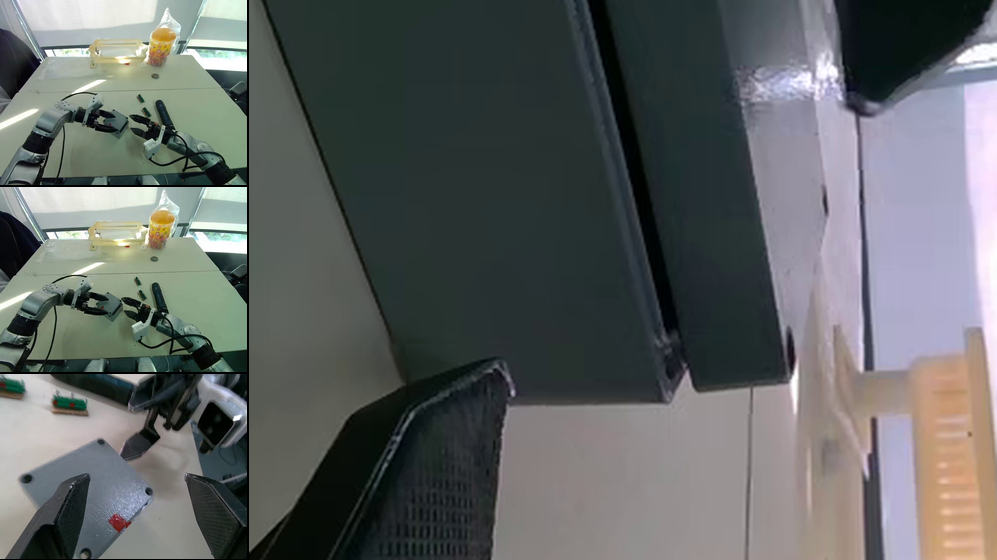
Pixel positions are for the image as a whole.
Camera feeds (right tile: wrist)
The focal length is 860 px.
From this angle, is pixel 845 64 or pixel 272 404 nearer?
pixel 272 404

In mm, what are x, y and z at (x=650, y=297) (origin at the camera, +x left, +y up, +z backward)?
(-4, -2, -115)

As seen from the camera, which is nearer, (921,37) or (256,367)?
(256,367)

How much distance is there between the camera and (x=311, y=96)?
0.112 m

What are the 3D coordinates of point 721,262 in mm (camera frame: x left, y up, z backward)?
(-13, 2, -114)

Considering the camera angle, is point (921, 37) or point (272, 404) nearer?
point (272, 404)

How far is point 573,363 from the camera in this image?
0.397ft

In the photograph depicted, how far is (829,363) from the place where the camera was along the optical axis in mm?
506

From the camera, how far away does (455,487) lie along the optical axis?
8.6cm

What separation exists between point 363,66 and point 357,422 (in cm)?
5.0

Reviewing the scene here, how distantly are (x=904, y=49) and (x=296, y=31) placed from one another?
0.333 feet

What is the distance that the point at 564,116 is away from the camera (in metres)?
0.106

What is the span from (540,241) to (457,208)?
0.012 metres

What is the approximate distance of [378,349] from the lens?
0.125 metres

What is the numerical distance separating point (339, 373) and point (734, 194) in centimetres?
5.8

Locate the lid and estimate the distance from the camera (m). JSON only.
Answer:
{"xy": [719, 114], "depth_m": 0.106}

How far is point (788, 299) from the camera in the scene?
0.120 m

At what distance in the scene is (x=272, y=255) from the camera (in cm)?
10.7
